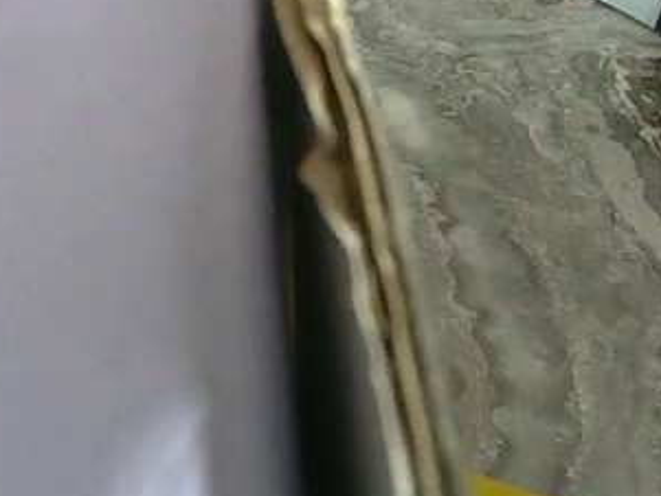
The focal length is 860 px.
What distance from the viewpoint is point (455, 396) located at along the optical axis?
19.8 centimetres

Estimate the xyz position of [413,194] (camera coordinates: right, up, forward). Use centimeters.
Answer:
(2.3, 1.6, 24.5)

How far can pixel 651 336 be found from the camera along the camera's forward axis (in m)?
0.211

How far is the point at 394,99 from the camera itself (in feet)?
0.908

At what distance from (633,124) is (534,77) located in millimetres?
35

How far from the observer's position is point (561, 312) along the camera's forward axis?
0.216 metres

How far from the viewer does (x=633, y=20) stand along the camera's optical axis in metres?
0.313

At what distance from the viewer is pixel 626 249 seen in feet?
0.760

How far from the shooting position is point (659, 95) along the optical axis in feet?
0.918

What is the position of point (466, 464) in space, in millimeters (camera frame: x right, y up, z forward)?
(28, -44, 186)

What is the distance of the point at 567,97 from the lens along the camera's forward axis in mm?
279

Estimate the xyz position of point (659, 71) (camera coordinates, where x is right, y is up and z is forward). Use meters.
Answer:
(0.109, 0.059, 0.290)

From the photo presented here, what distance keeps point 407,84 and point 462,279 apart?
0.087 m

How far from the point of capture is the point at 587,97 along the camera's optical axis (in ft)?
0.916
